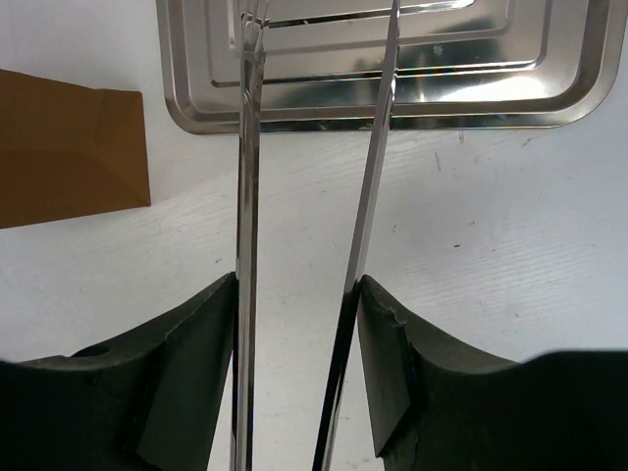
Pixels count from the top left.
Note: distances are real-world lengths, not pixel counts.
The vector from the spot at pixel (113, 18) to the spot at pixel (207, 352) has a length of 0.38 m.
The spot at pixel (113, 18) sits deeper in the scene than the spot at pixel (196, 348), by 0.26 m.
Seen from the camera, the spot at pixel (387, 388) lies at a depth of 0.09 m.
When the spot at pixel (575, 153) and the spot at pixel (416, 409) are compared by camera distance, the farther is the spot at pixel (575, 153).
